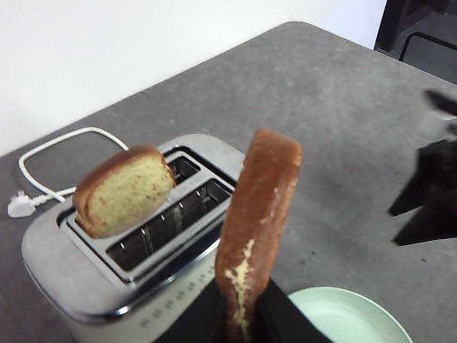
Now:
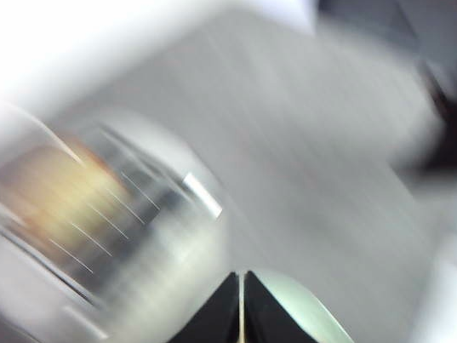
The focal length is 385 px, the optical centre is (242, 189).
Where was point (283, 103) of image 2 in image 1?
[349, 128]
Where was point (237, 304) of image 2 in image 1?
on the gripper
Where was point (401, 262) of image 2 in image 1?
out of view
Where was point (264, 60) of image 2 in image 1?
[331, 84]
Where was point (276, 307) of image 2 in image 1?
on the gripper
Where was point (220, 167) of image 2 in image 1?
hidden
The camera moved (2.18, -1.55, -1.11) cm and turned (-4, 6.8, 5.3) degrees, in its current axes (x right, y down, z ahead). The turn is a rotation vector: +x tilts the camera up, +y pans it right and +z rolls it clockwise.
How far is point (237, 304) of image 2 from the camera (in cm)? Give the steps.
Match in image 1: it moves with the camera, so can't triangulate
Depth ≈ 10.2 cm
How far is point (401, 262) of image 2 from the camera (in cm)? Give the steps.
Match in image 1: out of view, so can't triangulate
Depth ≈ 59.8 cm
